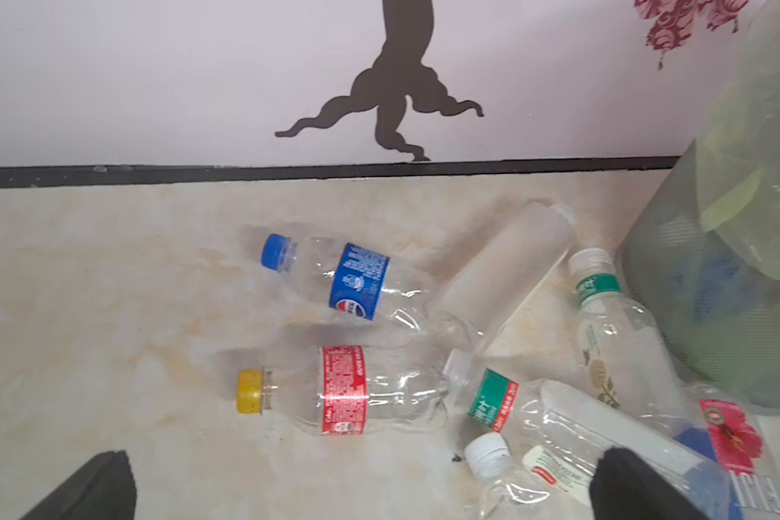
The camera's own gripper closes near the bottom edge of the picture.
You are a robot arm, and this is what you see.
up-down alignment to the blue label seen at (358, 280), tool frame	down: 15 centimeters
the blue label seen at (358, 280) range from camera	42 centimeters
